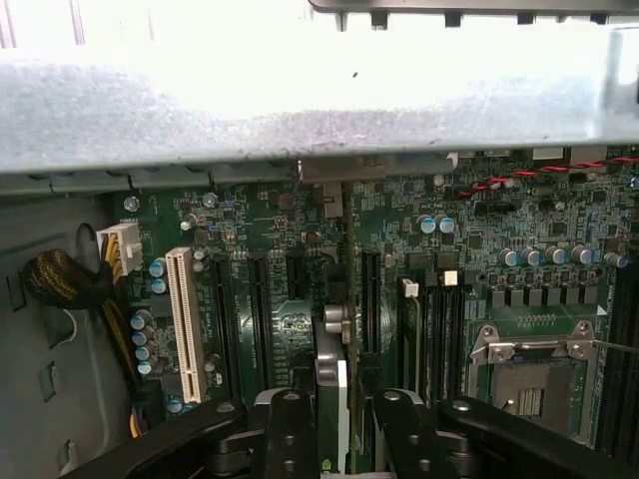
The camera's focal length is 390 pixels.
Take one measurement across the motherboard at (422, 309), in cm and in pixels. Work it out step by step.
Physical span ≈ 27.4 cm
Opposite edges: (133, 341), (615, 289)
Apparent span = √((615 − 133)² + (341 − 289)²) = 485 px
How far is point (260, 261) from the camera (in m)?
0.210
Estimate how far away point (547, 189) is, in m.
0.209
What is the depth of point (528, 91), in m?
0.057
